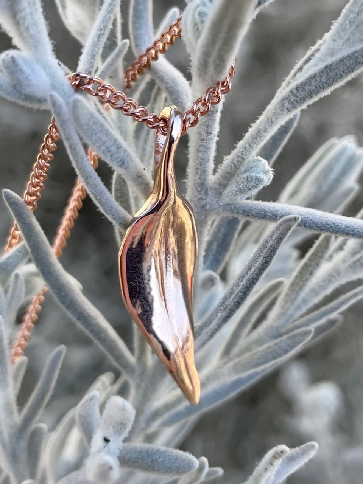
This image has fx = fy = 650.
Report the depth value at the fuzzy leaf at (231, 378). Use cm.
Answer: That's 7.1 centimeters.
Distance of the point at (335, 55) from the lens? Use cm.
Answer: About 6.1 centimeters from the camera.
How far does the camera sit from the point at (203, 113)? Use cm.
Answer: Looks like 6.1 centimeters.
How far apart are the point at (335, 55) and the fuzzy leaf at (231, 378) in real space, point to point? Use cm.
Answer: My estimate is 3.5 centimeters.
